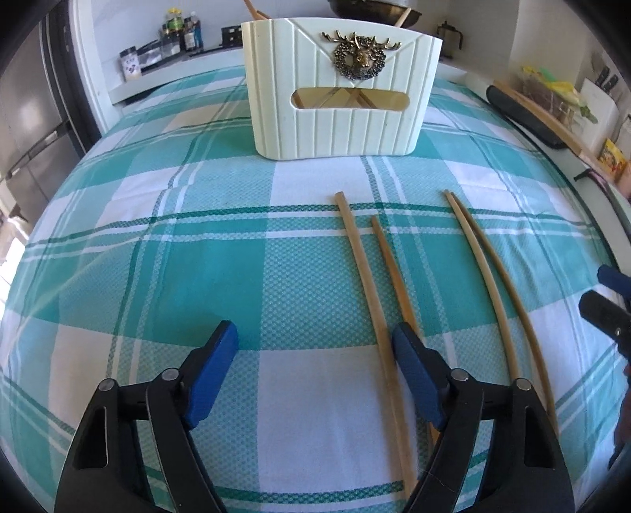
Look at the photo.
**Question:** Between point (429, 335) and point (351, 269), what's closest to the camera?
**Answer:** point (429, 335)

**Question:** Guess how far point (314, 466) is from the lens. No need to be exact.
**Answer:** 0.08 meters

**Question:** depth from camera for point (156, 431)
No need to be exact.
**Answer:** 0.04 meters

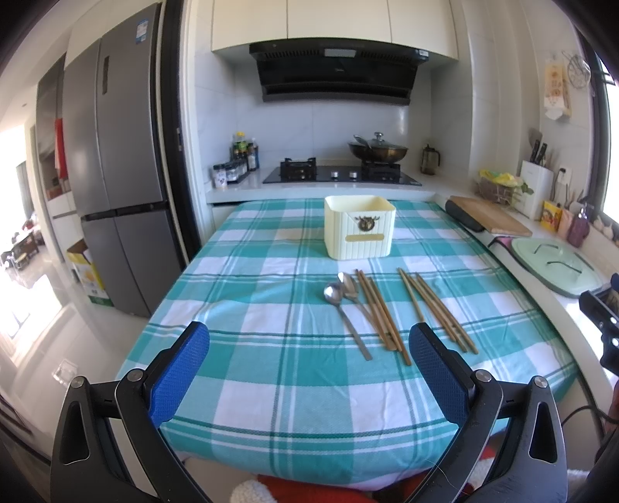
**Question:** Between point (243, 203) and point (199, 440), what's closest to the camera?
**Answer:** point (199, 440)

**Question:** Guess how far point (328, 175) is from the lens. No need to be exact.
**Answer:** 1.14 meters

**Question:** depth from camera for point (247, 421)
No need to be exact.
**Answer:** 0.24 meters

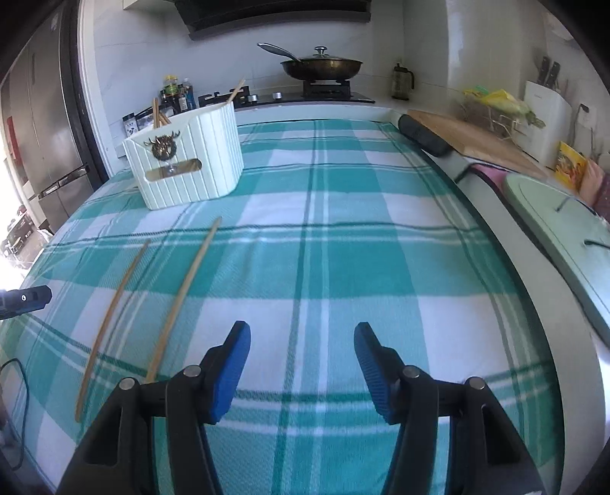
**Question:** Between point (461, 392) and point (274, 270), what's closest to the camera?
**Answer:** point (461, 392)

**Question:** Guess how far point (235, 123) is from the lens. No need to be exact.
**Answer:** 0.31 meters

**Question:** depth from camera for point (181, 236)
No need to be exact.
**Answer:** 0.25 meters

